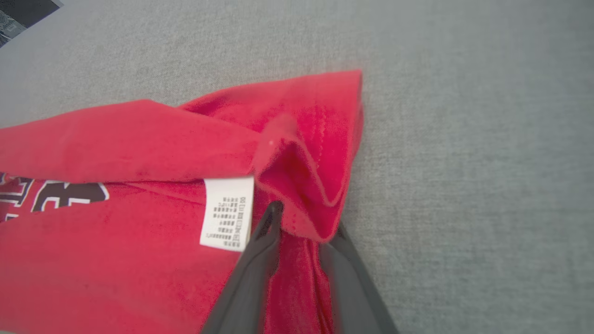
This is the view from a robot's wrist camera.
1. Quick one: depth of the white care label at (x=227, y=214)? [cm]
9.8 cm
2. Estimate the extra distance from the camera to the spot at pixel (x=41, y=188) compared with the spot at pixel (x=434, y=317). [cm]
7.1 cm
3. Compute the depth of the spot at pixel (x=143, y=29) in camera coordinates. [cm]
17.5 cm
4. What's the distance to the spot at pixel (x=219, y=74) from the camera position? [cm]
13.2 cm
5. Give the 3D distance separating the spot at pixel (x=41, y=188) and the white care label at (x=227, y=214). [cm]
15.5 cm
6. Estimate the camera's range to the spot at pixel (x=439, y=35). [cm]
10.0 cm
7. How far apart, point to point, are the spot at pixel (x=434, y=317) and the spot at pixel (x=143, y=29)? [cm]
25.8 cm
